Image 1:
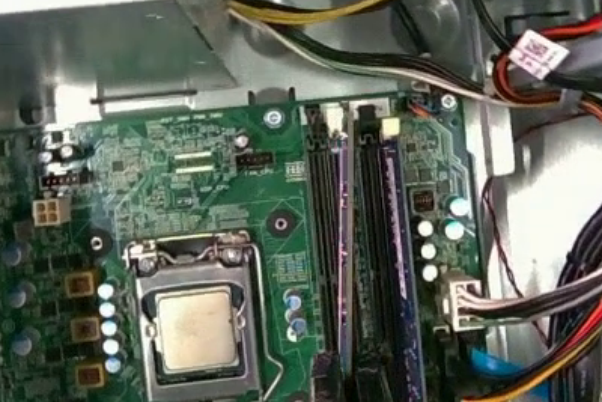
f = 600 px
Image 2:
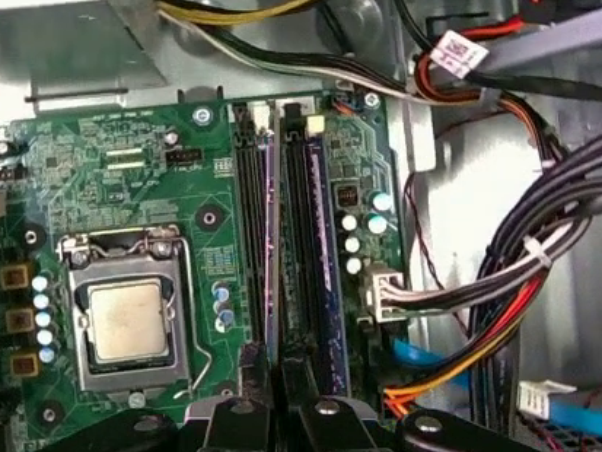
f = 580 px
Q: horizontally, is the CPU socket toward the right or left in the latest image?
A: Left
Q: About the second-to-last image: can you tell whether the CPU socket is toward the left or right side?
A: Left
